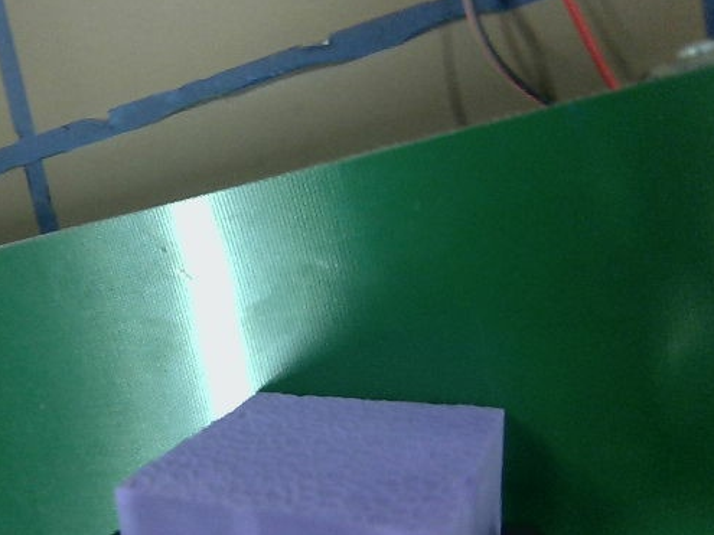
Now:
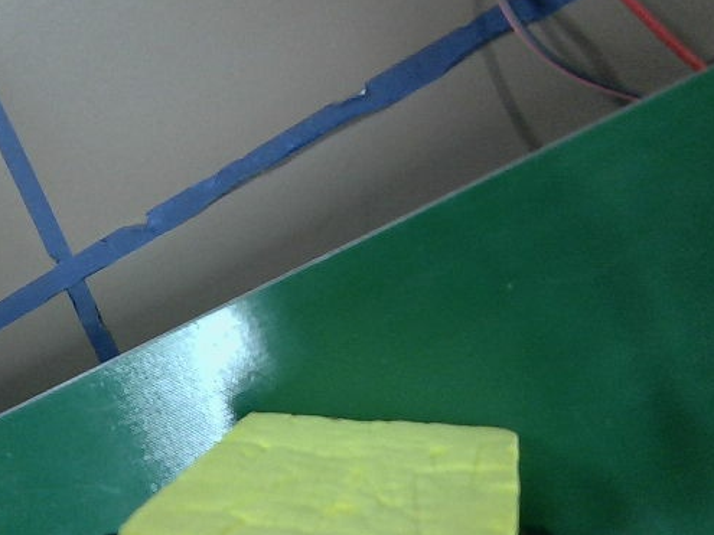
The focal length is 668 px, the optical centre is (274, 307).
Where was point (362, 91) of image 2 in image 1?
[326, 42]
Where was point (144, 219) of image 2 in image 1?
[106, 116]
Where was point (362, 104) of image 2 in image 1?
[324, 54]
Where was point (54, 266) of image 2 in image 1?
[16, 140]
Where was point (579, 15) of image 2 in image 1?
[536, 17]
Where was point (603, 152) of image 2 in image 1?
[473, 150]
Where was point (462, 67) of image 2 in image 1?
[420, 40]
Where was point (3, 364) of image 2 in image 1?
out of view
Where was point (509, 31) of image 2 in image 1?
[464, 17]
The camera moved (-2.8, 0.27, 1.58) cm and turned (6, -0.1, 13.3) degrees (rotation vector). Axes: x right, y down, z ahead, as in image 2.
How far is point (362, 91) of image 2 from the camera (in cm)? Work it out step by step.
In image 1: (326, 42)
Lens distortion: small
Corrected for the turn = (326, 42) rotated by (-6, 0.1, -13.3) degrees = (273, 115)
Disparity in x = 273 - 362 = -89 px
Pixels from centre = 273 - 274 = -1 px
Depth = (focal length × move right - pixels from centre × move ahead) / disparity = (668 × (-2.8) - (-1) × 1.58) / (-89) = (-1870.4 - (-1.58)) / (-89) = -1868.82 / (-89) = 21.0 cm
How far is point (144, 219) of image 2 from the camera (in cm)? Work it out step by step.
In image 1: (106, 116)
Lens distortion: small
Corrected for the turn = (106, 116) rotated by (-6, 0.1, -13.3) degrees = (80, 231)
Disparity in x = 80 - 144 = -64 px
Pixels from centre = 80 - 274 = -194 px
Depth = (focal length × move right - pixels from centre × move ahead) / disparity = (668 × (-2.8) - (-194) × 1.58) / (-64) = (-1870.4 - (-306.52)) / (-64) = -1563.88 / (-64) = 24.4 cm
